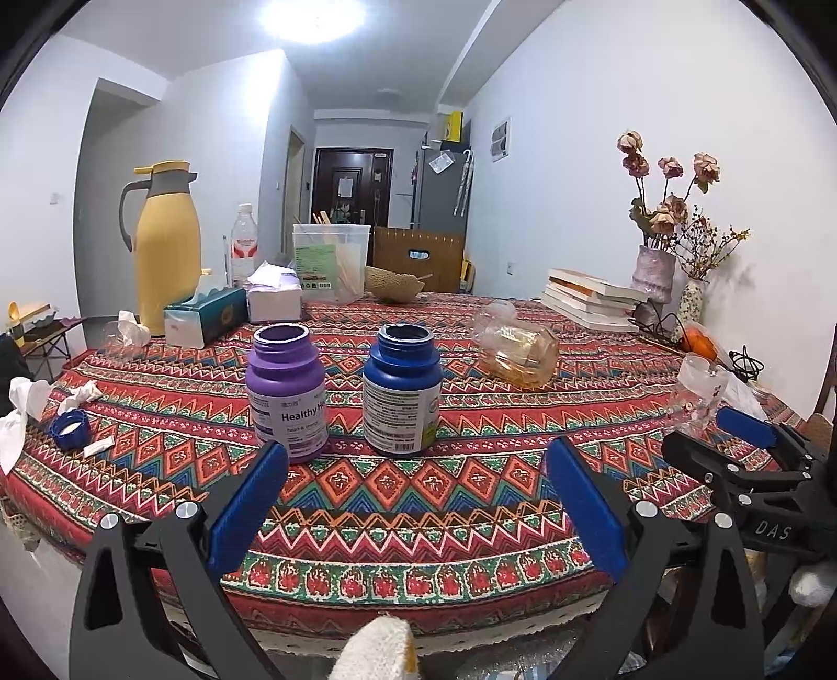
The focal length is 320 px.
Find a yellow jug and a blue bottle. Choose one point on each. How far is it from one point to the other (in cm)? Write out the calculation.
Yellow jug: at (165, 245), depth: about 39.2 cm
Blue bottle: at (401, 390), depth: about 22.8 cm
Offset across the image: about 45.4 cm
Depth offset = 39.2 - 22.8 = 16.4 cm
Total distance = sqrt(offset across the image^2 + depth offset^2) = sqrt(45.4^2 + 16.4^2) = 48.3 cm
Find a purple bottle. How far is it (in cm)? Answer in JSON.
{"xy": [287, 393], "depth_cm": 20.6}
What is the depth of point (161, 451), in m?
0.206
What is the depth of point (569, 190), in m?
1.328
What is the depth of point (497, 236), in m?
2.346
